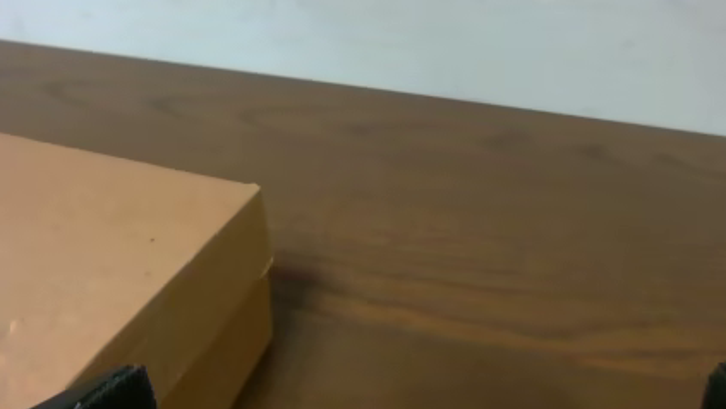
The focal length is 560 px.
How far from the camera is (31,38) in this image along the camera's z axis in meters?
0.683

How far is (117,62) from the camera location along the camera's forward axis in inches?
25.37

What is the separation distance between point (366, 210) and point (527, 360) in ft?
0.552

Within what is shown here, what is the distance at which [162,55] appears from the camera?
25.60 inches

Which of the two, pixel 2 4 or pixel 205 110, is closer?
pixel 205 110

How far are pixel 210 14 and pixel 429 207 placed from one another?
345 mm

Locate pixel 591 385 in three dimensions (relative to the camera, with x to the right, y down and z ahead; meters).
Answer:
(0.123, 0.097, 0.288)

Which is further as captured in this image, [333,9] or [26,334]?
[333,9]

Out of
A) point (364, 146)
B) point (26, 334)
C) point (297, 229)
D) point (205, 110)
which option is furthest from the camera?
point (205, 110)

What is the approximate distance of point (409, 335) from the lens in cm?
31.6

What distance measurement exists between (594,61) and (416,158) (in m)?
0.222

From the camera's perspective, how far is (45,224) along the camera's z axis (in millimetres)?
224

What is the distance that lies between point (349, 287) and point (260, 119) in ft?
0.818

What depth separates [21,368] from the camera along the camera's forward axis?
16.5 cm

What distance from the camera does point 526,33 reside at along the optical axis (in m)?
0.542

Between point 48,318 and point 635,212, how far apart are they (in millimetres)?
403

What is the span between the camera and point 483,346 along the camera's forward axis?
311mm

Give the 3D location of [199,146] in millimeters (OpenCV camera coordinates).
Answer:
(-137, -49, 491)

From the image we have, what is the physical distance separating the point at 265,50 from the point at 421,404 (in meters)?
0.449

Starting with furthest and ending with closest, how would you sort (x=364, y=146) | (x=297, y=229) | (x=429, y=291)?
1. (x=364, y=146)
2. (x=297, y=229)
3. (x=429, y=291)

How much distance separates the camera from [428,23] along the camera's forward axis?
1.818 feet

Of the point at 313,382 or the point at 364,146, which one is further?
the point at 364,146

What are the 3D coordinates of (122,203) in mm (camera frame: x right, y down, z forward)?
(-98, 0, 238)
